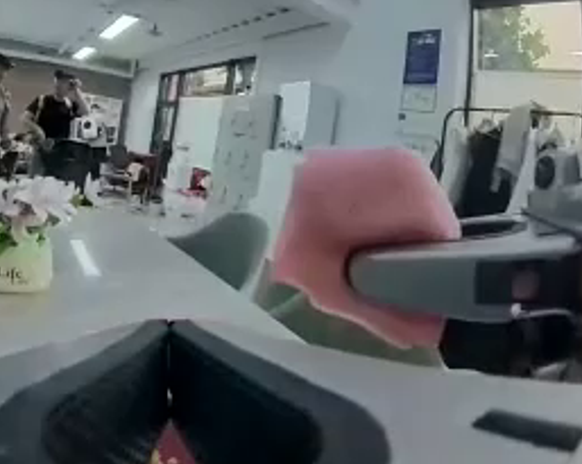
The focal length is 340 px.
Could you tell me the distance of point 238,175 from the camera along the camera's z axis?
12.045 feet

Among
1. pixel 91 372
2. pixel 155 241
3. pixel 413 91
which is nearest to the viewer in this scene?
pixel 91 372

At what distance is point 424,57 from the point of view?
8.914 ft

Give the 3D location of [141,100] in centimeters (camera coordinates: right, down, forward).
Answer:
(-218.0, -197.4, 455.5)

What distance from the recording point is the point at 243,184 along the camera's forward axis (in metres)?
3.638

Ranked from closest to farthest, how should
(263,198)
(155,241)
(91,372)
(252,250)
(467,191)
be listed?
(91,372)
(155,241)
(252,250)
(467,191)
(263,198)

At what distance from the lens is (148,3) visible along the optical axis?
10.553 feet

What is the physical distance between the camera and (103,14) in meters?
3.303

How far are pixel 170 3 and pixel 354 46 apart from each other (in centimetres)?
217.1

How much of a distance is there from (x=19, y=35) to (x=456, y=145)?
5.707 meters

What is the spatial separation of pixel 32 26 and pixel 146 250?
5.126 meters

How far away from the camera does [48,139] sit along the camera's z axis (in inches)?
93.00

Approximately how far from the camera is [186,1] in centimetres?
322.2

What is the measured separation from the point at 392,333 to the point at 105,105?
5311mm

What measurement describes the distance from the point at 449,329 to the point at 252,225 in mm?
970

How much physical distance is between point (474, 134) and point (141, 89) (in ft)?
14.297

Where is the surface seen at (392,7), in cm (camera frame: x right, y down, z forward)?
(105.6, -193.2, 282.1)

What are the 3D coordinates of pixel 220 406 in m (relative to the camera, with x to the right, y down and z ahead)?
(-0.016, 0.046, 0.089)

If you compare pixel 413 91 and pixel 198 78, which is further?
pixel 198 78

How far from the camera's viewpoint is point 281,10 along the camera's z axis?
3.469 metres

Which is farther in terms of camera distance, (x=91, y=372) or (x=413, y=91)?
(x=413, y=91)

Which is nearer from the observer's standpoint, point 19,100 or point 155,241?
point 155,241

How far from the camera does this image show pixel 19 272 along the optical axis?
1.328ft
